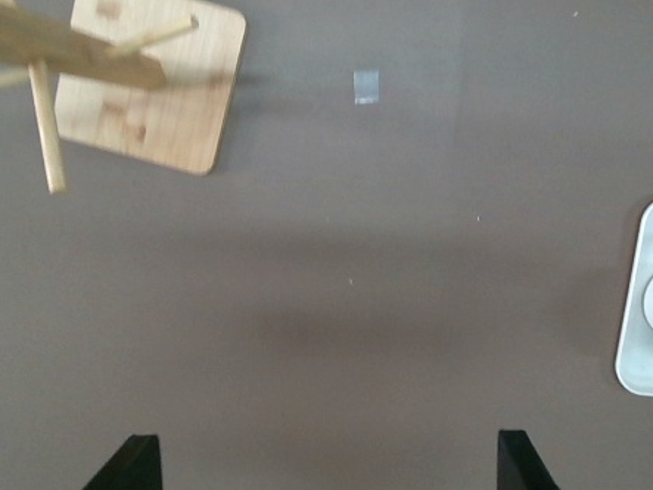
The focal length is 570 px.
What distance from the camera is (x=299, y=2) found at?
0.551 m

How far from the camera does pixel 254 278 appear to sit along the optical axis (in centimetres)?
60.4

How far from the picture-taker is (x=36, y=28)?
1.087ft

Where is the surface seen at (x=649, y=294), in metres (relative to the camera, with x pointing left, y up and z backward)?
(-0.341, -0.052, -0.578)

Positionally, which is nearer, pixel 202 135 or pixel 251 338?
pixel 202 135

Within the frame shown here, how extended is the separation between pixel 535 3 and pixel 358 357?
0.403 metres

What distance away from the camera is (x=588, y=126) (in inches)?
21.92

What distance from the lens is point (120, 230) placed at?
1.975 ft

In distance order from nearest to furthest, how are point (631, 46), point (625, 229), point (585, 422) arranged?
point (631, 46)
point (625, 229)
point (585, 422)

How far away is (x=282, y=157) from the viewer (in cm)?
57.9

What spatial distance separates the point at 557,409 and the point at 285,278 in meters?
0.331

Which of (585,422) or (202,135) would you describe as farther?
(585,422)

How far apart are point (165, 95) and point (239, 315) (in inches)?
9.23

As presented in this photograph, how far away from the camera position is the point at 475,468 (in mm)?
632

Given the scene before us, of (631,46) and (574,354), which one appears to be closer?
(631,46)

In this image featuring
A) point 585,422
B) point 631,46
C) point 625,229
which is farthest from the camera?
point 585,422

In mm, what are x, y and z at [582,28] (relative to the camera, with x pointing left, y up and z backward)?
(-254, 214, -540)

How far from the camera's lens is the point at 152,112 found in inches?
22.52

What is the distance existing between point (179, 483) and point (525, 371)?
40.2cm

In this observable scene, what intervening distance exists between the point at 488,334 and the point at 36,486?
1.728 feet

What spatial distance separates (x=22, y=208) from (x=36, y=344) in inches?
5.71

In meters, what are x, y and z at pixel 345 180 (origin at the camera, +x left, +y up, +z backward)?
(-0.020, 0.065, -0.580)

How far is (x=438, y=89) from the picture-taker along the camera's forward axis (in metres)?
0.558
